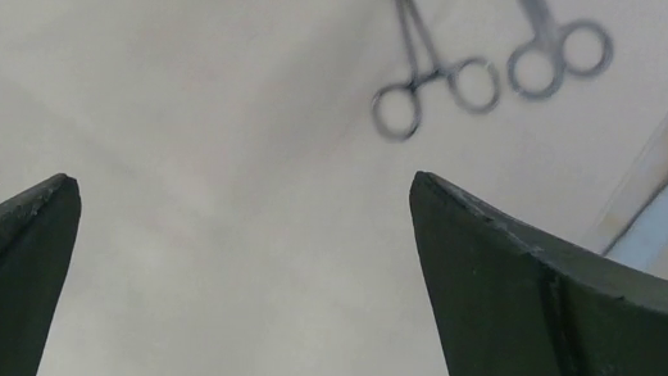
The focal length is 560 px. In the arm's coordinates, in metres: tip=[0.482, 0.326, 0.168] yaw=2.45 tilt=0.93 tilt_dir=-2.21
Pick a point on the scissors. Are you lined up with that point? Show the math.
Scissors: at (555, 32)
Going straight down, the gripper lands at: (266, 161)
Gap right in the picture ~ 0.146 m
Gap up in the picture ~ 0.067 m
Picture right, in the arm's axes = (cos(yaw), sin(yaw)) = (cos(2.45), sin(2.45)) = (-0.770, 0.638)
Picture up, in the arm's axes = (-sin(yaw), cos(yaw)) = (-0.638, -0.770)
Move = gap right * picture right + gap up * picture up = 0.146 * (-0.770, 0.638) + 0.067 * (-0.638, -0.770) = (-0.155, 0.042) m
Target = tip + move = (0.482, 0.326) + (-0.155, 0.042) = (0.327, 0.368) m
Distance to move = sqrt((-0.155)**2 + 0.042**2) = 0.161 m
Lined up (within 0.02 m)? 0.161 >= 0.02, so no
